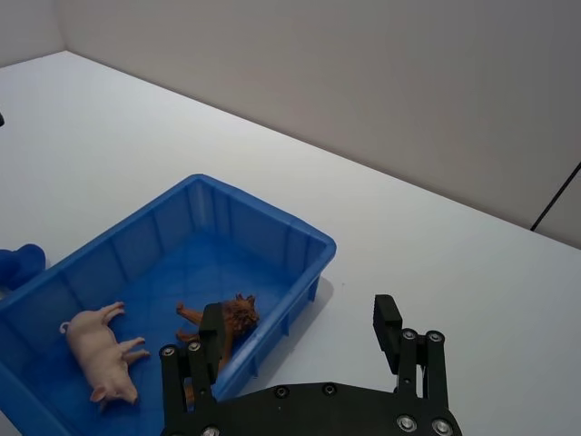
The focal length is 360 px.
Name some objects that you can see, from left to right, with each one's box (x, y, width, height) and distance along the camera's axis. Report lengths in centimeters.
blue plastic object: [0, 175, 336, 261]; 40.7 cm
blue plastic object: [0, 243, 46, 47]; 33.9 cm
pink toy pig: [60, 302, 90, 109]; 27.3 cm
brown toy lion: [176, 293, 84, 112]; 31.2 cm

